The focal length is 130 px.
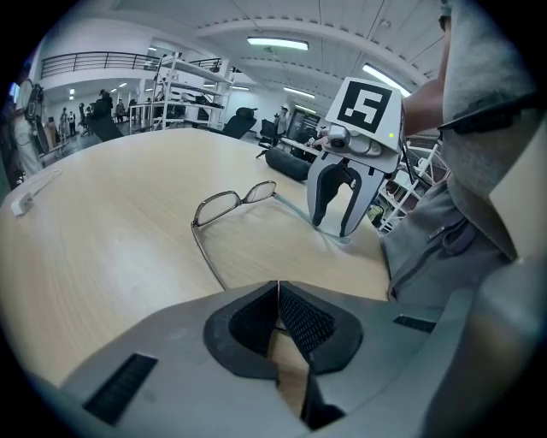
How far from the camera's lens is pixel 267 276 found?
0.403 feet

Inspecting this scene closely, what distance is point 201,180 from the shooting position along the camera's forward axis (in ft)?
0.709

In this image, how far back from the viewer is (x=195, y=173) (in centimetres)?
22.9

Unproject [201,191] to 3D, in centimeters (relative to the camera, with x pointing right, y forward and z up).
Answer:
(-12.1, 19.2, 4.4)

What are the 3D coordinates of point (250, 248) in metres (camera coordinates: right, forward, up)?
(-0.028, 0.143, -0.035)

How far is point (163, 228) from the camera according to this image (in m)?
0.119

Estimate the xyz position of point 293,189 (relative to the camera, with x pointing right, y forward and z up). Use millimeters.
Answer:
(44, 305, 69)

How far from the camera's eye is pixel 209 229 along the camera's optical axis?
14.4cm

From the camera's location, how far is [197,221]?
0.434 feet

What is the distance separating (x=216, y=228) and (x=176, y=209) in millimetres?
65

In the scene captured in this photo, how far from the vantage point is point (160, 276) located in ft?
0.277

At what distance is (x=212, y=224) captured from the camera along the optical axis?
0.494ft

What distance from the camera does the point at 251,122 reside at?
4.252 feet

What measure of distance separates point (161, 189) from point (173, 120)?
10.593ft
